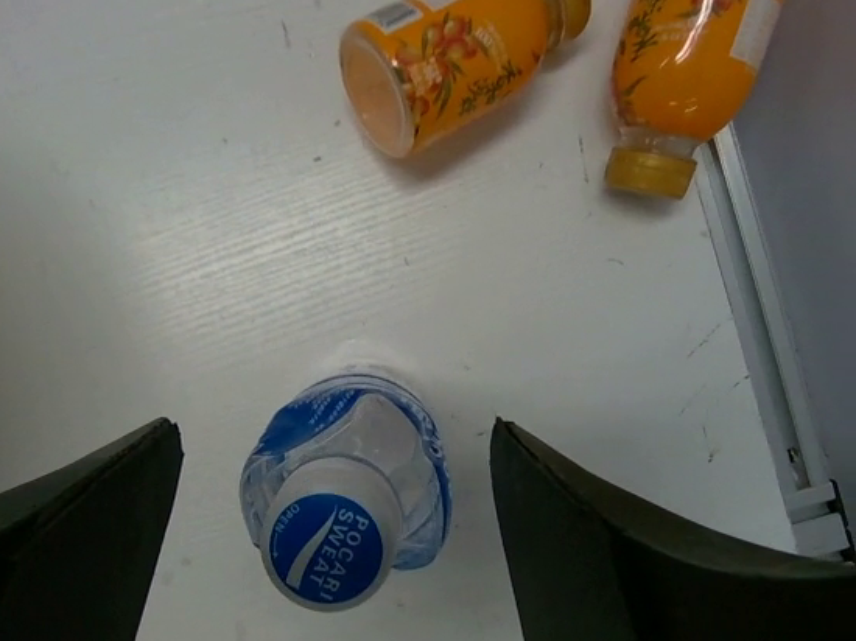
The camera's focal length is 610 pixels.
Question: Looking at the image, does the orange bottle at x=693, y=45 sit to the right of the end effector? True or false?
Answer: True

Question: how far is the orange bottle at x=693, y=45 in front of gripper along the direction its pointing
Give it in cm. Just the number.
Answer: 19.3

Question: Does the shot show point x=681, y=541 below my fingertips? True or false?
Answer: True

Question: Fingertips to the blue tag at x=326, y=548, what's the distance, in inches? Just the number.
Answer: 1.2

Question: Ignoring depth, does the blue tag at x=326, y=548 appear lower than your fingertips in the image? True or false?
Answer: True

